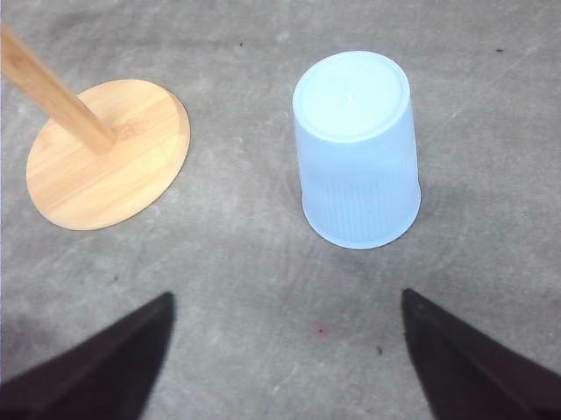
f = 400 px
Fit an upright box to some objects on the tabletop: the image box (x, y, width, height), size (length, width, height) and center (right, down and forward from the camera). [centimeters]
light blue plastic cup: [293, 51, 128, 197]; [6.8, 6.6, 10.8]; [4.3, -2.4, 23.4] cm

